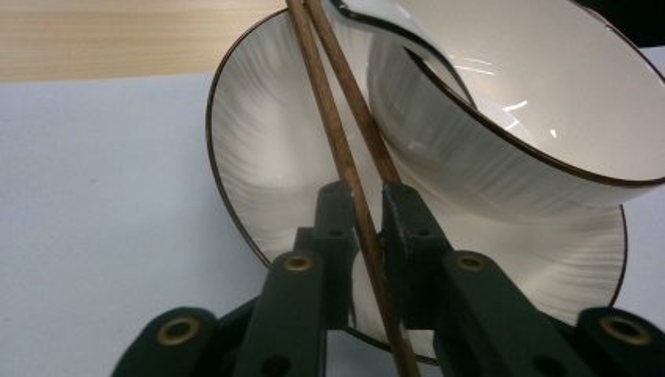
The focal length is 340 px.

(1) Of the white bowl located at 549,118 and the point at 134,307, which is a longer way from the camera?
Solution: the white bowl located at 549,118
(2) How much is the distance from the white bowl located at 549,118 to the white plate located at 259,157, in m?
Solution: ~0.129 meters
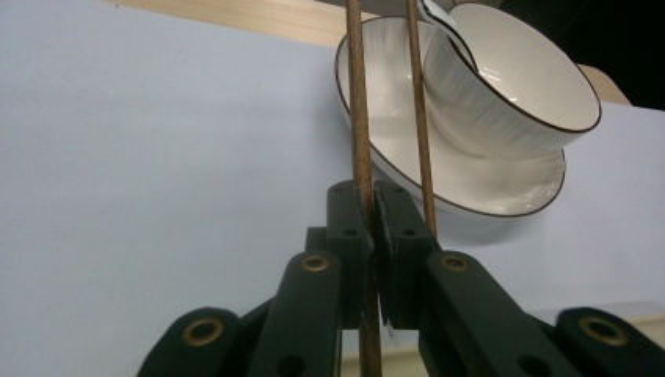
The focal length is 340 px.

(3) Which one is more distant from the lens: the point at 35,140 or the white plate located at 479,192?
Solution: the white plate located at 479,192
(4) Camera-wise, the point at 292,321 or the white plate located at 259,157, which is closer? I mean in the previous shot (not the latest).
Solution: the point at 292,321
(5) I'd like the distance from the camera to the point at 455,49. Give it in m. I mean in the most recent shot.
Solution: ~0.188 meters
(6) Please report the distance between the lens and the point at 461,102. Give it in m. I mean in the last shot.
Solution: ~0.195 meters
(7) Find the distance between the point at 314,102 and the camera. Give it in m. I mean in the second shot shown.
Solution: ~0.235 meters
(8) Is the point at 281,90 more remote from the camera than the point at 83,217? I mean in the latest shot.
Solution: yes
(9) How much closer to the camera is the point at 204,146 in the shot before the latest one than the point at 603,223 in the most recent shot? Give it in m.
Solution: 0.122 meters
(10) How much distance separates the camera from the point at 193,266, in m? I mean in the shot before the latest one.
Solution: ~0.122 meters
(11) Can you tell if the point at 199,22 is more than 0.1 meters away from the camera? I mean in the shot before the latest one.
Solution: yes
